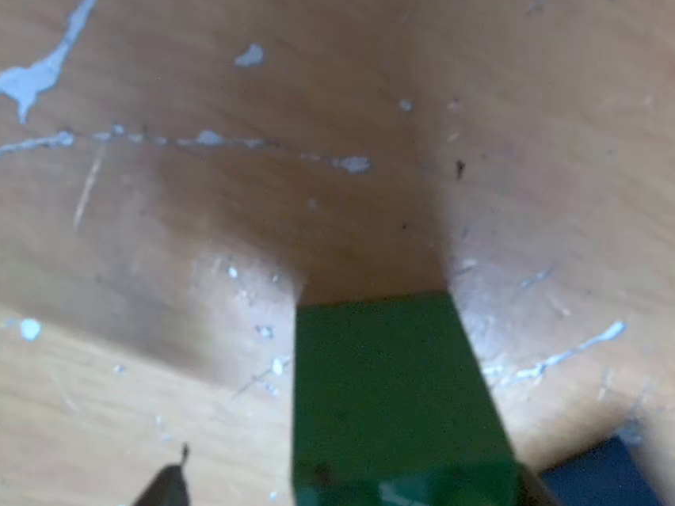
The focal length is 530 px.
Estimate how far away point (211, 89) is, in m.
0.090
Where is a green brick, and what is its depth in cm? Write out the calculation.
Pixel: (401, 443)
Edges: (292, 479), (512, 456)
Size in the image = sqrt((512 - 292)^2 + (479 - 456)^2) = 221 px
Real size: about 3.1 cm
Distance from the camera = focal length * real size / size in the image = 530 * 3.1 / 221 = 7.4 cm
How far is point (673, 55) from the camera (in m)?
0.092
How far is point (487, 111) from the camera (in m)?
0.094
